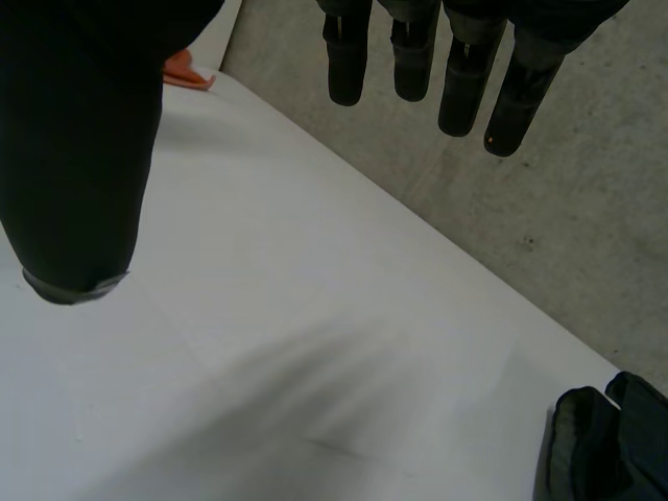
(1) Please report the distance between the lens and the spot at (252, 249). Round it. Don't use digits.
Solution: Thirty-nine centimetres
(2) How far back is the spot at (264, 333) relative to the spot at (46, 480), as seen by the camera? Round it. Don't use digits.
Solution: Fourteen centimetres
(3) Determine whether the orange cloth near (186, 71) is located at a distance greater than 30 centimetres from the camera. Yes or no?
Solution: Yes
(4) how far between the orange cloth near (186, 71) and the spot at (264, 333)
Round it. Don't use digits.
Solution: Sixty-three centimetres
